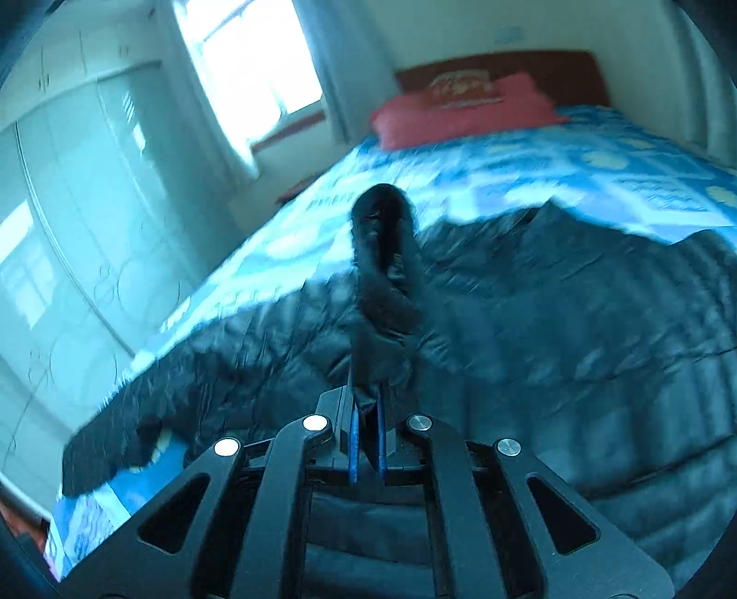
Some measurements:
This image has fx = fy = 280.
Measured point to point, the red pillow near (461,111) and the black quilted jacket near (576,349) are 109.2 cm apart.
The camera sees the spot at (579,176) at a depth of 37.5 cm.
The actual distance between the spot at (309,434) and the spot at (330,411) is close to 1.7 cm.
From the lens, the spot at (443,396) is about 17.3 cm away.
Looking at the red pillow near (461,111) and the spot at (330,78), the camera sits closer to the red pillow near (461,111).
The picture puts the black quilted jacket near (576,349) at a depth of 15.5 cm.
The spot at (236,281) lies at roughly 49.6 cm from the camera.
